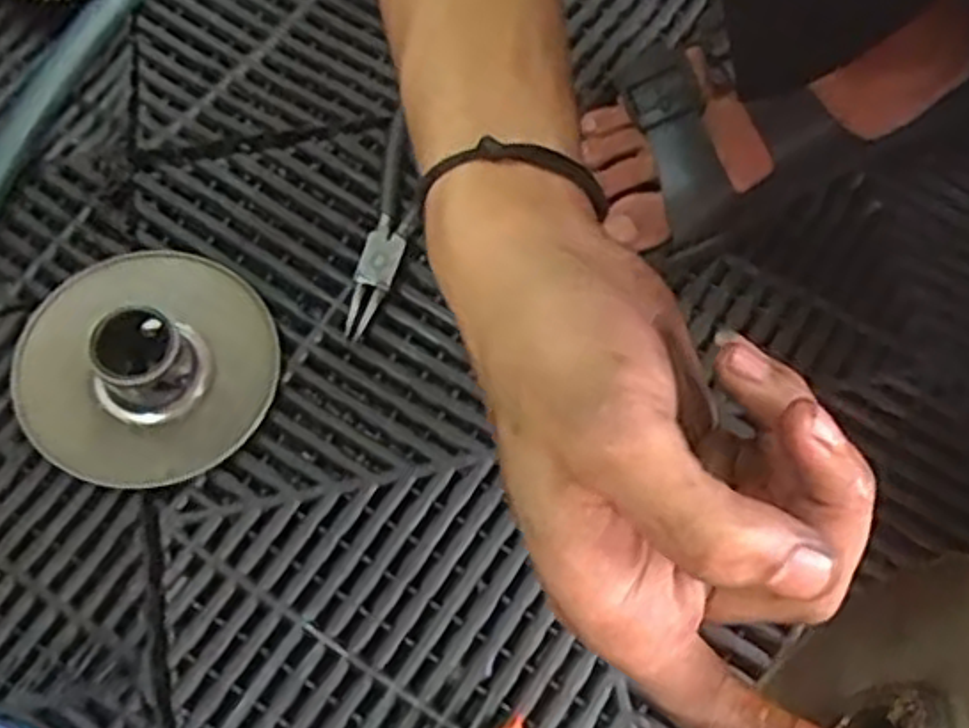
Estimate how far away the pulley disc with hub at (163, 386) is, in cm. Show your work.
Opposite edges: (9, 370), (282, 370)
Actual size ≈ 13.8 cm
Apparent size = 282 - 9 = 273 px
Focal length ≈ 1000 px
Depth = focal length · actual size / apparent size = 1000 · 13.8 / 273 = 50.5 cm
